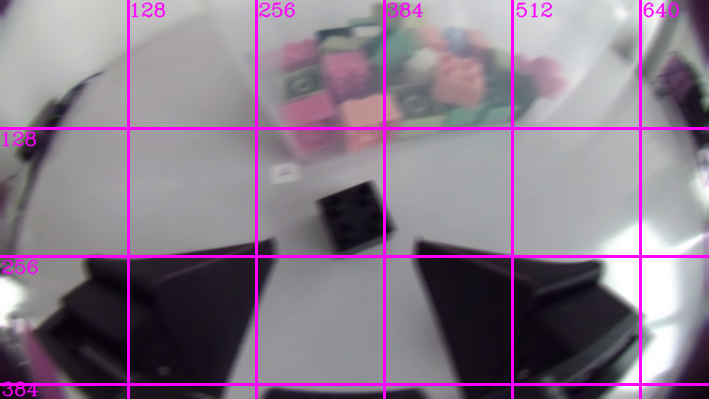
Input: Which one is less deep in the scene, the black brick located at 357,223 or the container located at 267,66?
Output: The container.
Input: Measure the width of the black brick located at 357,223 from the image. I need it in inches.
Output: 1.2 inches.
